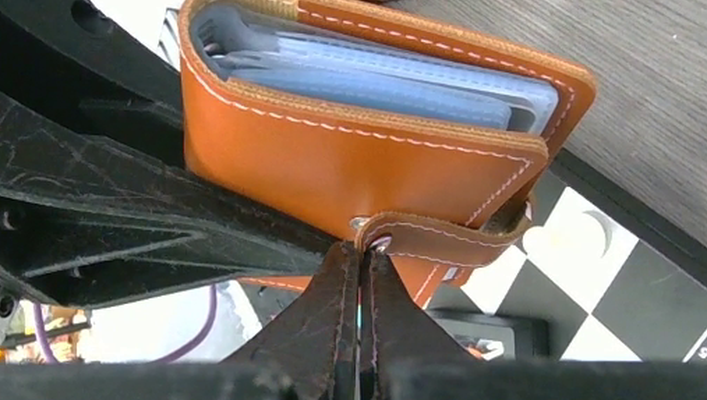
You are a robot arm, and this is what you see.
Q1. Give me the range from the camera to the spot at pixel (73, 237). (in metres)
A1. 0.153

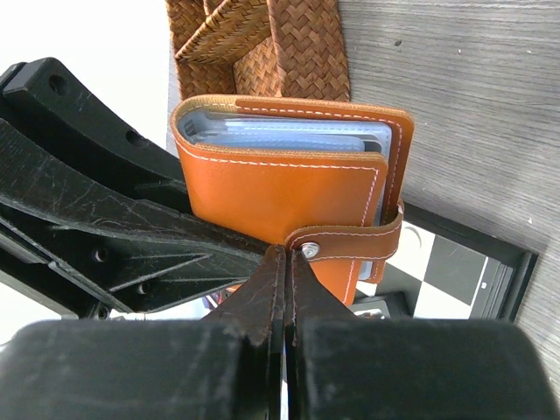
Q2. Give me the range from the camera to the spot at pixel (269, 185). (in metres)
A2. 0.129

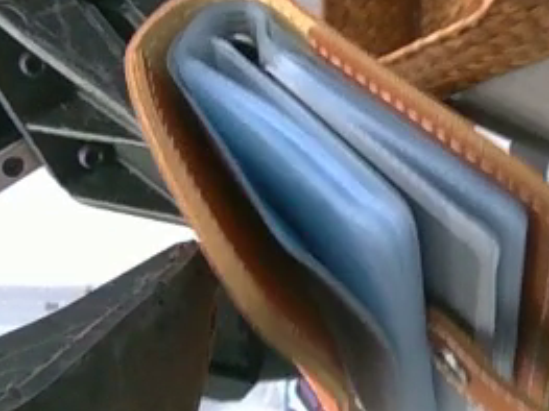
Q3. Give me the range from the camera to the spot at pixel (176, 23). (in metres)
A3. 0.151

